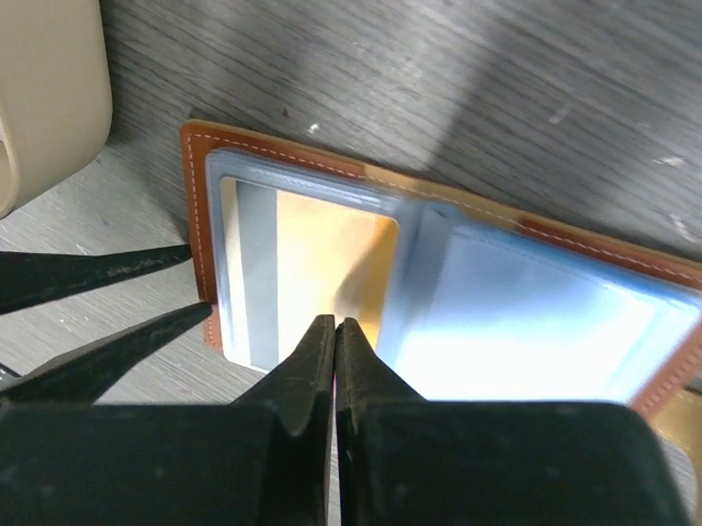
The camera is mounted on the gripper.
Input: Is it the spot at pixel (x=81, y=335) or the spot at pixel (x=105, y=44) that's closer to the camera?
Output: spot at pixel (x=105, y=44)
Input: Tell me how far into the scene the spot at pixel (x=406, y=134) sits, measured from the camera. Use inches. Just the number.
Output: 4.9
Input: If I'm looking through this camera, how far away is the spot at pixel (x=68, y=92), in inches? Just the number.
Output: 4.9
